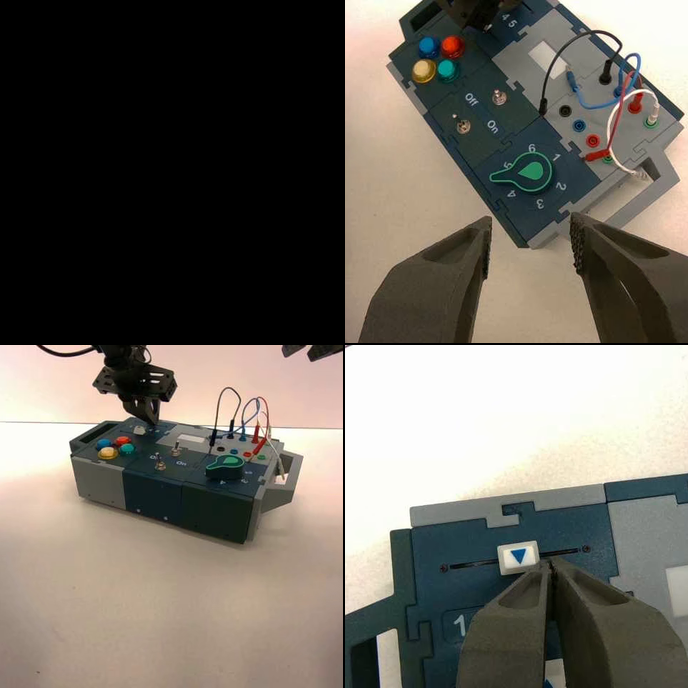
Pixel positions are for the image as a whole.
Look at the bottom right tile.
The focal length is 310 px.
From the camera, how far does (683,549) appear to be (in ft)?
0.503

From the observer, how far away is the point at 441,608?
147mm

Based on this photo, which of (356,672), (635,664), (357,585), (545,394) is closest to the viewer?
(635,664)

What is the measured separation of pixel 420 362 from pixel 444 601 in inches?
8.19

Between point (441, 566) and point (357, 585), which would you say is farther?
point (357, 585)

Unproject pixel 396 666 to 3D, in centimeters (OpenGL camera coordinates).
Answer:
(-8.5, -10.6, -22.0)

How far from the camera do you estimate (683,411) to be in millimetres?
256

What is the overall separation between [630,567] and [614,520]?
0.025 metres

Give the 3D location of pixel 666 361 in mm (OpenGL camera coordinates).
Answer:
(131, 135, -263)

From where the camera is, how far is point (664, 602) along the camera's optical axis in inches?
5.89

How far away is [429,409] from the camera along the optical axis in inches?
10.03

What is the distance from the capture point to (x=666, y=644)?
0.069 metres

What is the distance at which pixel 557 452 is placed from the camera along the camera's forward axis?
25.0cm

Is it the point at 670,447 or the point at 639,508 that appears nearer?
the point at 639,508

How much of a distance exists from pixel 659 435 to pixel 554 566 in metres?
0.186

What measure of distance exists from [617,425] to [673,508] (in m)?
0.121

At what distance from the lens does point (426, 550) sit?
0.152 metres

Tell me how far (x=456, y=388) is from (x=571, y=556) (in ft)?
0.596

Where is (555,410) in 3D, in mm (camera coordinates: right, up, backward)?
(33, 88, -256)

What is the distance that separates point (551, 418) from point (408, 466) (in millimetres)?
122

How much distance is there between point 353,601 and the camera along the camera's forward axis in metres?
0.232

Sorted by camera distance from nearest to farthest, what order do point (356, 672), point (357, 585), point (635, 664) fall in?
point (635, 664), point (356, 672), point (357, 585)
